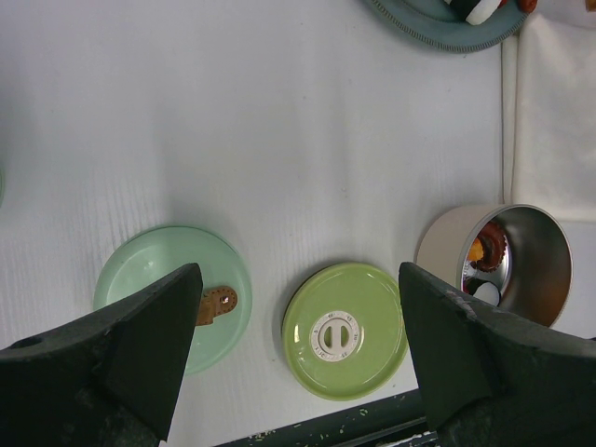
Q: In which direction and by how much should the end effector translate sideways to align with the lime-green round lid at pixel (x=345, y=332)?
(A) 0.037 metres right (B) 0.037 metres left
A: A
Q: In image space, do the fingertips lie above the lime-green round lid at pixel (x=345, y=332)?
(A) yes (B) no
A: A
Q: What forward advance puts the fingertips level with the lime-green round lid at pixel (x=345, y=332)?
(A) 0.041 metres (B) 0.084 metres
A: A
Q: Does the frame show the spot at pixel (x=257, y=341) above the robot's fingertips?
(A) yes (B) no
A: B
